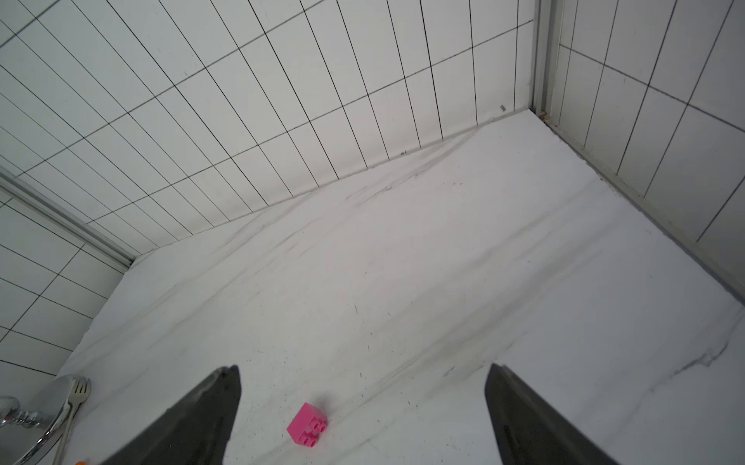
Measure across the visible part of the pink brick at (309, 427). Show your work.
Real span ≈ 3.6 cm
Opposite edges: (294, 417), (320, 435)
Span in pixels = √((320 - 294)² + (435 - 417)²) = 32 px
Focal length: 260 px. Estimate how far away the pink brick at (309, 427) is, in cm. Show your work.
Distance from the camera = focal length · real span / span in pixels = 260 · 3.6 / 32 = 29.2 cm
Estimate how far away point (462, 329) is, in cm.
31.2
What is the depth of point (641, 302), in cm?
26.3
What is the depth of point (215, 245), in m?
0.65
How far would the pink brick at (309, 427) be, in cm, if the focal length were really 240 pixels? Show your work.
Distance from the camera = focal length · real span / span in pixels = 240 · 3.6 / 32 = 27.0 cm
